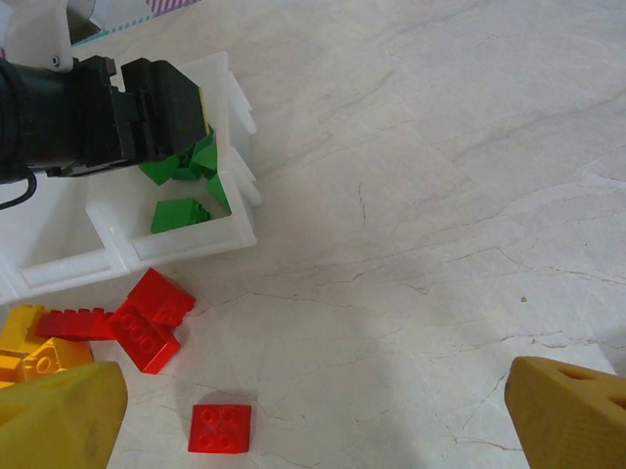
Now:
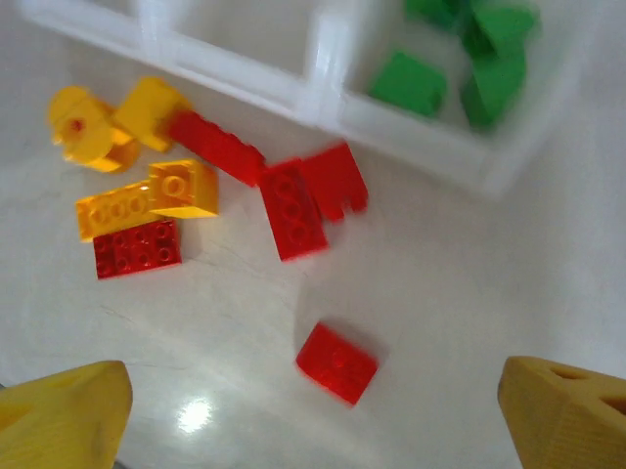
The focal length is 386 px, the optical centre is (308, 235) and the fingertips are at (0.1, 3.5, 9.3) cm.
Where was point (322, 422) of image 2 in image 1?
out of view
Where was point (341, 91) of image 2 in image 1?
[127, 241]
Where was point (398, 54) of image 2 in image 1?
[157, 202]
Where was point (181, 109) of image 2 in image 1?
[44, 315]
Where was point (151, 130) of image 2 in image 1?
[22, 339]
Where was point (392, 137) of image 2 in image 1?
[174, 247]
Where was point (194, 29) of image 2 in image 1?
[37, 262]
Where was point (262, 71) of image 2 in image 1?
[80, 259]
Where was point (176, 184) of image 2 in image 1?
[46, 363]
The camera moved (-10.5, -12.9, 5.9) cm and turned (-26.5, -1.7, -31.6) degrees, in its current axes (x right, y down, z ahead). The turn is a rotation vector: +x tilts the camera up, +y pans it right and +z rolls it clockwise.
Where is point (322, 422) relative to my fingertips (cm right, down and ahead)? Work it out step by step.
Match in image 1: out of view, so can't triangulate
Estimated depth ~ 25.8 cm
Right of the camera = (x - centre x) * depth / focal length = (322 - 308) * 25.8 / 386 = 0.9 cm
Down from the camera = (y - centre y) * depth / focal length = (422 - 235) * 25.8 / 386 = 12.5 cm
Offset = (right, down, depth) - fingertips = (0.9, 12.5, 25.8) - (0.1, 3.5, 9.3) = (0.8, 9.0, 16.5) cm
Would closing now pinch that exact spot? no
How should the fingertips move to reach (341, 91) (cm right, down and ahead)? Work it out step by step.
Match in image 1: (127, 241)
Lens distortion: small
Corrected for the turn = (127, 241) rotated by (26.5, 1.7, 31.6) degrees = (192, -54)
Disparity in x = 192 - 341 = -149 px
Pixels from centre = 192 - 308 = -116 px
Depth = (focal length * move right - pixels from centre * move ahead) / disparity = (386 * (-10.5) - (-116) * 5.9) / (-149) = (-4053 - (-684.4)) / (-149) = -3368.6 / (-149) = 22.6 cm
Right of the camera = (x - centre x) * depth / focal length = (341 - 308) * 22.6 / 386 = 1.9 cm
Down from the camera = (y - centre y) * depth / focal length = (91 - 235) * 22.6 / 386 = -8.4 cm
Offset = (right, down, depth) - fingertips = (1.9, -8.4, 22.6) - (0.1, 3.5, 9.3) = (1.8, -11.9, 13.3) cm
Would closing now pinch that exact spot? no
